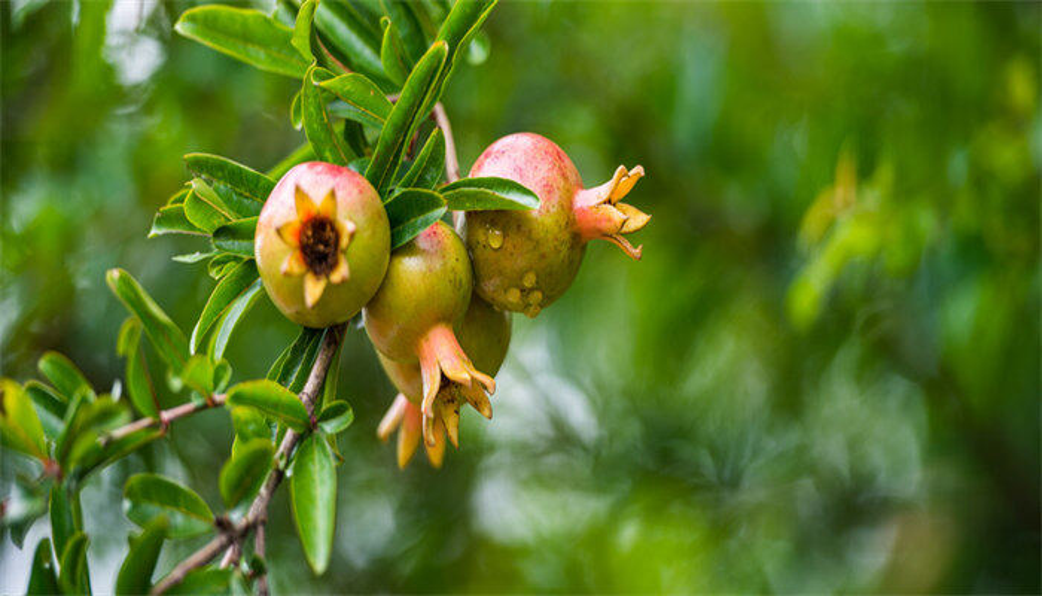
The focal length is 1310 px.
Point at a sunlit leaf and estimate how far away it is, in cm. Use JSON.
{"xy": [314, 499], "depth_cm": 36.1}
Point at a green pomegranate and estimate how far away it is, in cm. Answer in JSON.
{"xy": [426, 315], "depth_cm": 39.3}
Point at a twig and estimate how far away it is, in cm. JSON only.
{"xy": [164, 417], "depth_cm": 37.0}
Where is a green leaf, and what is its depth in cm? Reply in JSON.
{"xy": [405, 118], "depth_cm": 39.9}
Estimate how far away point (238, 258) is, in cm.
40.8
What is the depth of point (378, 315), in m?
0.397
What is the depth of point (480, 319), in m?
0.430
